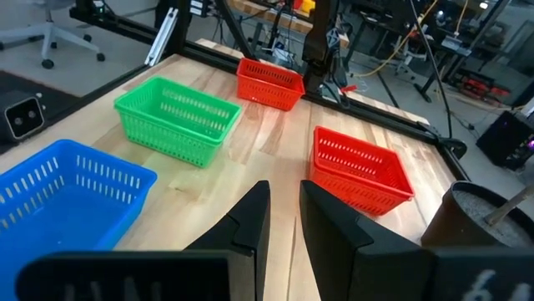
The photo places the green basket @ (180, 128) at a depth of 35.5cm.
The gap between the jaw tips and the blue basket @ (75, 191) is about 29.7cm.
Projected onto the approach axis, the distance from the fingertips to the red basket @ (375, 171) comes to 35.2cm.
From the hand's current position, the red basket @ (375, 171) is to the right.
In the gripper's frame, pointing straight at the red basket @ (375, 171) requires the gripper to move down.
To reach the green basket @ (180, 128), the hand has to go left.
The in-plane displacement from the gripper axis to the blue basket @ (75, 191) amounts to 22.3cm to the left and 9.3cm down.
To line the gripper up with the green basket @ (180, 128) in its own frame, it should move 12.0cm to the left and 4.1cm down.
